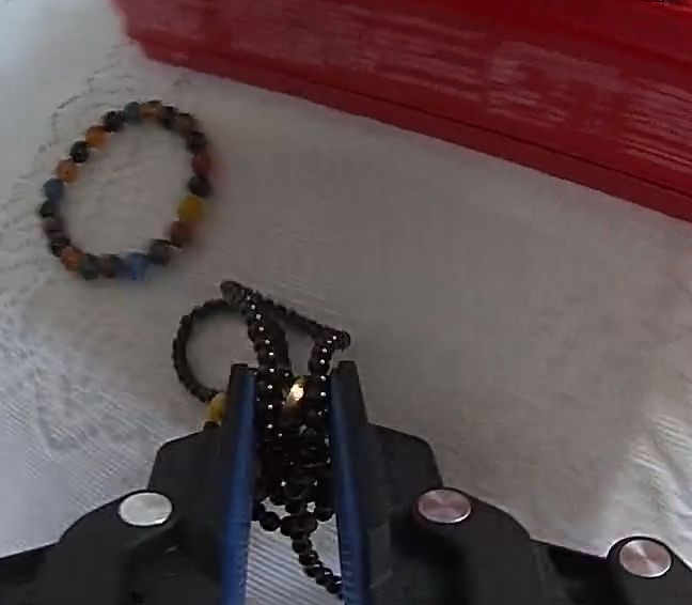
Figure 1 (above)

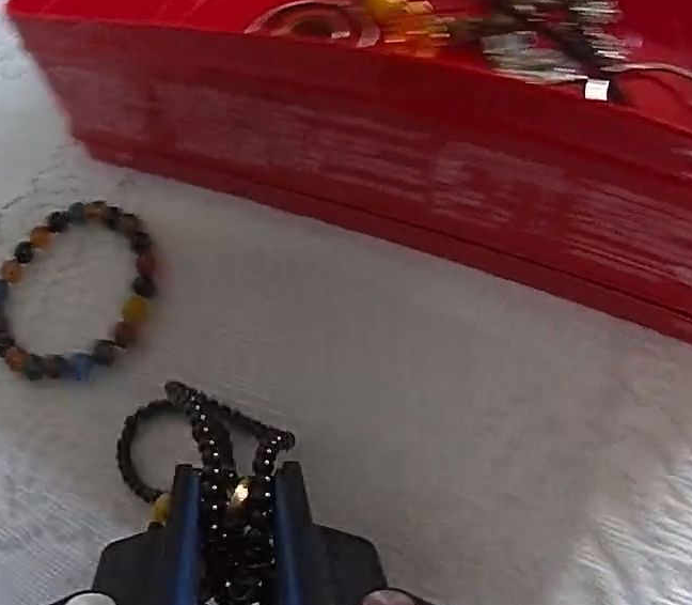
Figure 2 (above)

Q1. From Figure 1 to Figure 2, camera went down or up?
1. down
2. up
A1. 2

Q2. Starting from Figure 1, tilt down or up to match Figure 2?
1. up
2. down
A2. 1

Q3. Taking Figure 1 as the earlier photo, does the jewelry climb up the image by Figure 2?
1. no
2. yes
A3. 1

